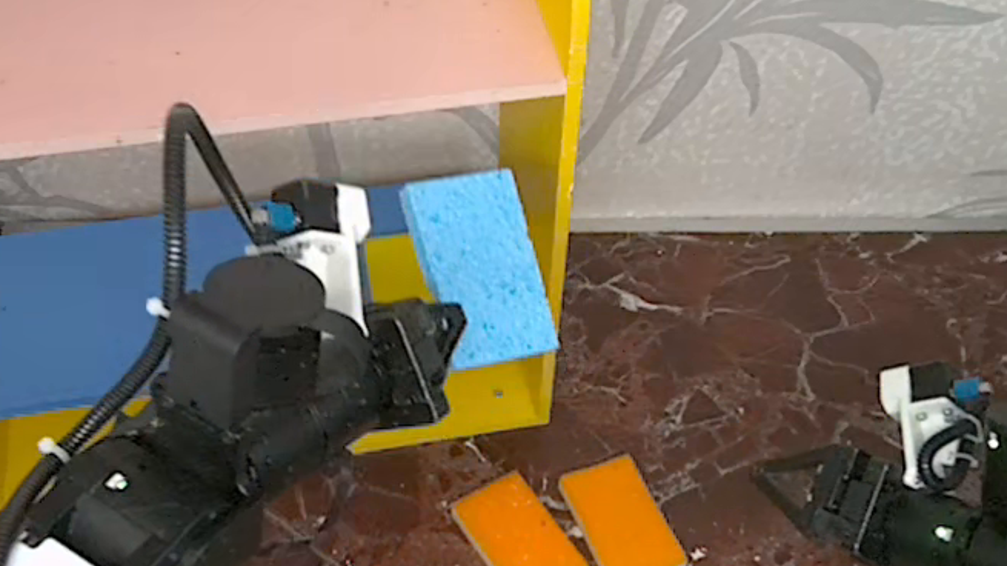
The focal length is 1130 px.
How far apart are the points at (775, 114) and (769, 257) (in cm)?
15.2
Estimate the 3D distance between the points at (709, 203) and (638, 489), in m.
0.39
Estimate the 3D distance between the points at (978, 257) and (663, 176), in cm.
34.9
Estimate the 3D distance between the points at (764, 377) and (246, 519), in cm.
71.1
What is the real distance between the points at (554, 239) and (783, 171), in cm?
46.3
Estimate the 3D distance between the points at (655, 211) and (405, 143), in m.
0.29
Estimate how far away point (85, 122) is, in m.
0.74
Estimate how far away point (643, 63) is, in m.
1.13
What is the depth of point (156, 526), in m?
0.50
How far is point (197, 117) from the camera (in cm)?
57.4
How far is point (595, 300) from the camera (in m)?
1.18
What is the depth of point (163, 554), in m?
0.49
